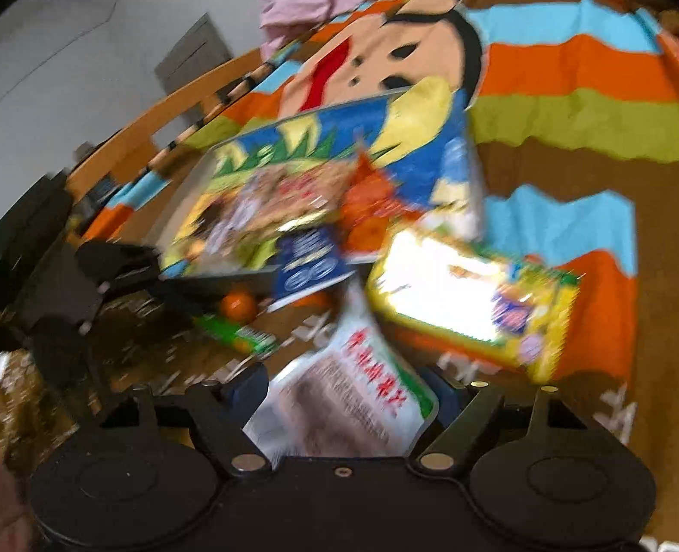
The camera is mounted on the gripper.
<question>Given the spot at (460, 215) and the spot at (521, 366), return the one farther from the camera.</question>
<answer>The spot at (460, 215) is further away.</answer>
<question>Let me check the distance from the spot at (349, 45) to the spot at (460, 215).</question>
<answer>Roughly 38.5 centimetres.</answer>
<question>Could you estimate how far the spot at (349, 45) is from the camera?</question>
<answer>It's roughly 41.8 centimetres from the lens.</answer>
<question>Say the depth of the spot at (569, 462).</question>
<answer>Roughly 4.4 centimetres.</answer>
